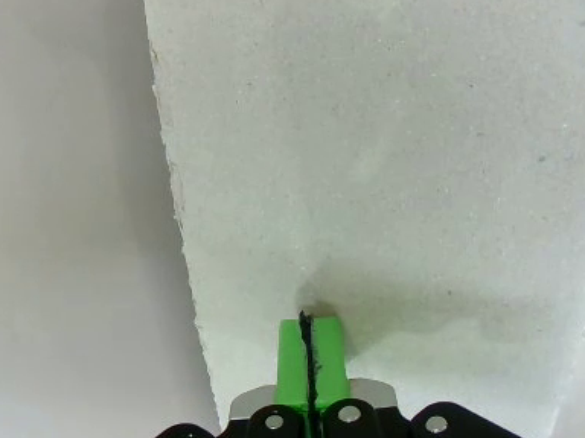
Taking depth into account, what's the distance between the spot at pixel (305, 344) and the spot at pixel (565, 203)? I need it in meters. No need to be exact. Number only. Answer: 0.07
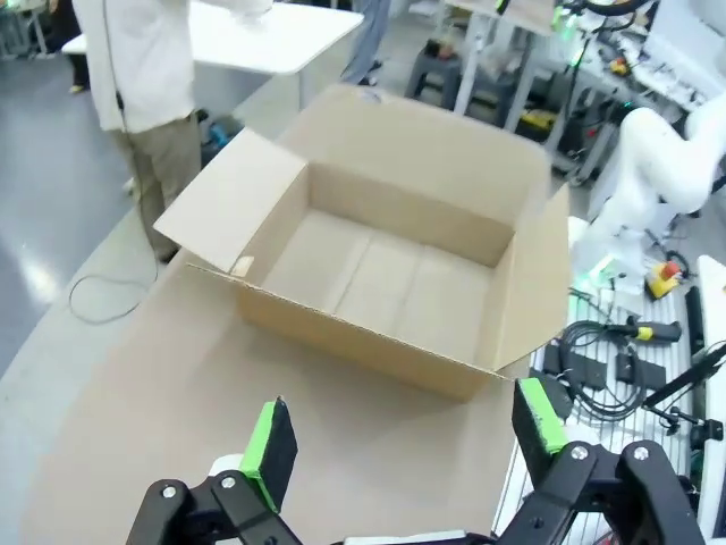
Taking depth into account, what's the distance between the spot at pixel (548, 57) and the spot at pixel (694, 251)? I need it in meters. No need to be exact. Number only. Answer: 1.66
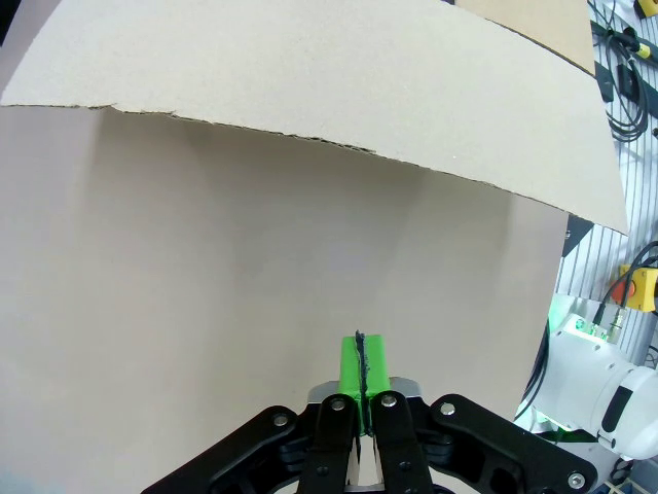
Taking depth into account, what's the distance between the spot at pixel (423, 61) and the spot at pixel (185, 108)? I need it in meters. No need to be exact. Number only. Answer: 0.11
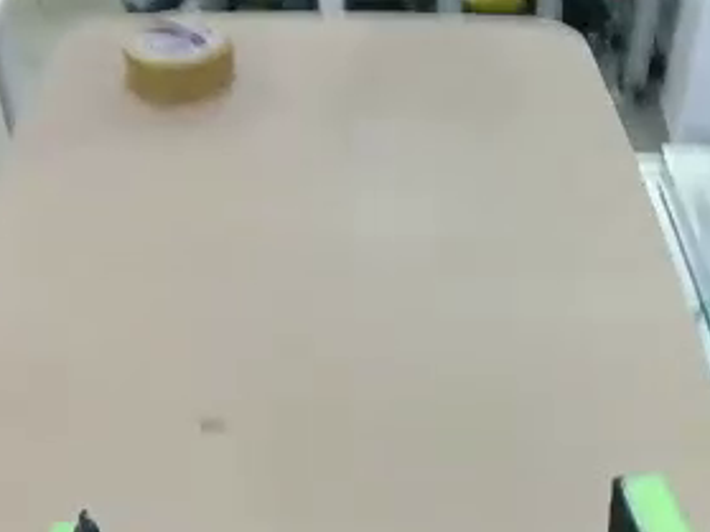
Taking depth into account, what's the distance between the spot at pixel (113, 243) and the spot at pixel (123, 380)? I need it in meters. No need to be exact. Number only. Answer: 0.15
